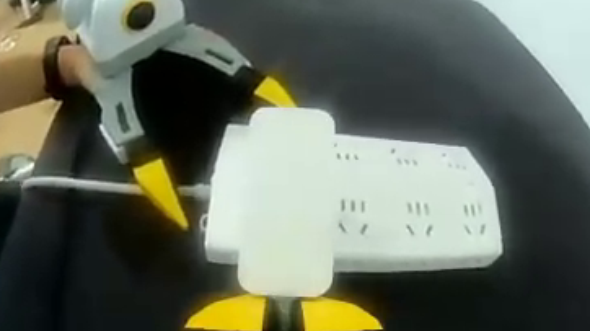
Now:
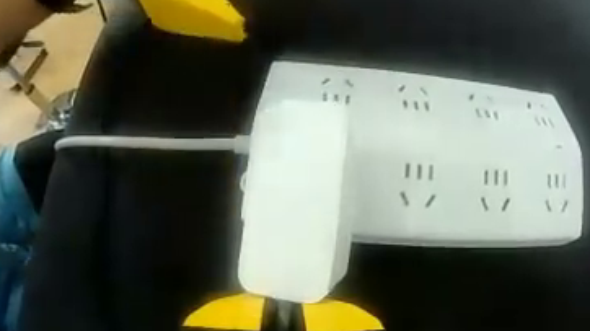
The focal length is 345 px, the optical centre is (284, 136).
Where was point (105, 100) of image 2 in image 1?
[73, 148]
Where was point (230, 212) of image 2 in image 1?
[189, 248]
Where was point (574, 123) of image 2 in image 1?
[484, 166]
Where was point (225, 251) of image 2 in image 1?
[186, 281]
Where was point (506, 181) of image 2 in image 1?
[427, 212]
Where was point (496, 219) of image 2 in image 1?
[422, 241]
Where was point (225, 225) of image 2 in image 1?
[185, 258]
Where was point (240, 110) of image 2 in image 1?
[196, 164]
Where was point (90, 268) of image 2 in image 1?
[55, 295]
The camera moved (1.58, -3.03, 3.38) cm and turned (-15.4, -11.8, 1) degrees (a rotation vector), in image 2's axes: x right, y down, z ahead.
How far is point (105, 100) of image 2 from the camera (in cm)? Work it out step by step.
Match in image 1: (73, 148)
Lens distortion: too large to triangulate
Depth ≈ 23.7 cm
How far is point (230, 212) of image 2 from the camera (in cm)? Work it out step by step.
Match in image 1: (189, 248)
Lens distortion: too large to triangulate
Depth ≈ 19.2 cm
